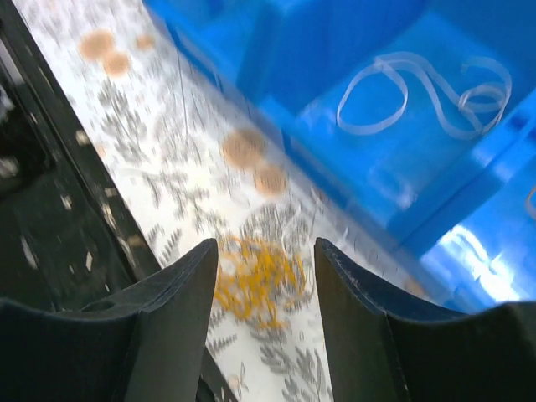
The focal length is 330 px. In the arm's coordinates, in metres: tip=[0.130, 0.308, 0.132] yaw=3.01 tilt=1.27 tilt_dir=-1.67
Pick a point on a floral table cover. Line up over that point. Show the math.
Floral table cover: at (194, 171)
Where the gripper would land: (281, 285)
Error right in the picture ≈ -0.075 m
Error up in the picture ≈ 0.100 m
Picture right, in the arm's axes = (cos(yaw), sin(yaw)) = (cos(3.01), sin(3.01)) = (-0.991, 0.131)
Picture up, in the arm's axes = (-sin(yaw), cos(yaw)) = (-0.131, -0.991)
Move = error right * picture right + error up * picture up = -0.075 * (-0.991, 0.131) + 0.100 * (-0.131, -0.991) = (0.061, -0.109) m
New position = tip + move = (0.130, 0.308) + (0.061, -0.109) = (0.191, 0.199) m
Length of the move = sqrt(0.061^2 + (-0.109)^2) = 0.125 m
Already lined up (within 0.02 m)? 0.125 >= 0.02, so no
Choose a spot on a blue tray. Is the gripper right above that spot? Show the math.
Blue tray: at (286, 58)
Where the gripper would land: (281, 285)
Error right in the picture ≈ 0.011 m
Error up in the picture ≈ 0.142 m
Picture right, in the arm's axes = (cos(yaw), sin(yaw)) = (cos(3.01), sin(3.01)) = (-0.991, 0.131)
Picture up, in the arm's axes = (-sin(yaw), cos(yaw)) = (-0.131, -0.991)
Move = error right * picture right + error up * picture up = 0.011 * (-0.991, 0.131) + 0.142 * (-0.131, -0.991) = (-0.030, -0.139) m
New position = tip + move = (0.130, 0.308) + (-0.030, -0.139) = (0.100, 0.169) m
Length of the move = sqrt((-0.030)^2 + (-0.139)^2) = 0.142 m
Lined up (within 0.02 m)? 0.142 >= 0.02, so no
